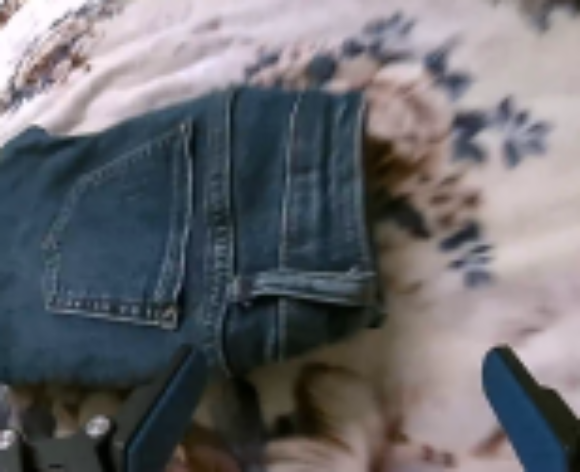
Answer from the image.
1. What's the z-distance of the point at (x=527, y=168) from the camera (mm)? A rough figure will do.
88 mm
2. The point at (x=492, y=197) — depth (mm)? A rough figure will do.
88 mm
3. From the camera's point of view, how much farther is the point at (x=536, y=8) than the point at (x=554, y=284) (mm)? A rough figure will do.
26 mm
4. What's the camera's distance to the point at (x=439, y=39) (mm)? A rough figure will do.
106 mm
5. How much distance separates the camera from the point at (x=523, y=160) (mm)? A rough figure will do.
89 mm
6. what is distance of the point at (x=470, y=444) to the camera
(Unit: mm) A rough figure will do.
73 mm
